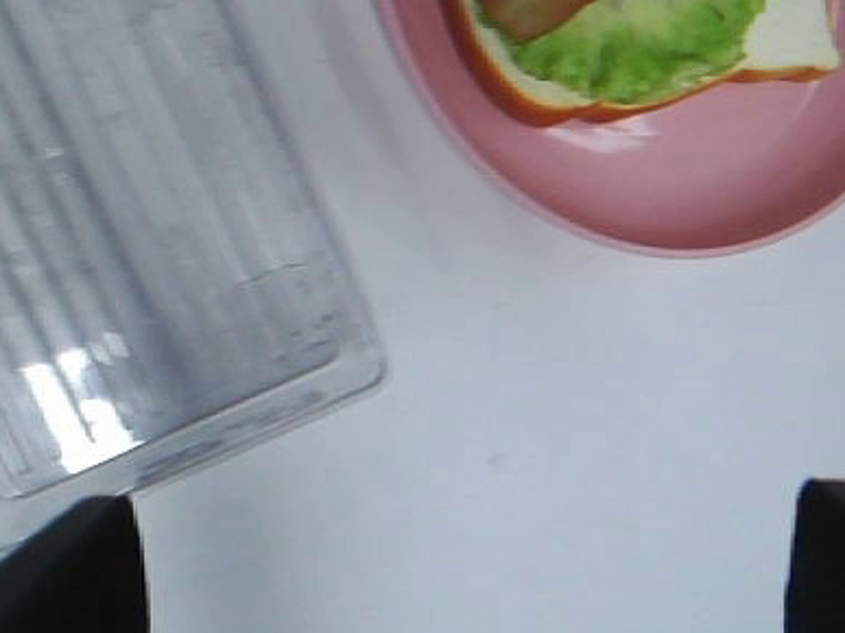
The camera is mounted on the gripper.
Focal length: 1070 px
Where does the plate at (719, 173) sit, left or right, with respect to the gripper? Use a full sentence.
To bring the tool in line with the plate, nudge it right.
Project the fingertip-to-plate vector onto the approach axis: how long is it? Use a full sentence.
Depth-wise, along the approach, the plate lies in front of the fingers by 28.0 cm.
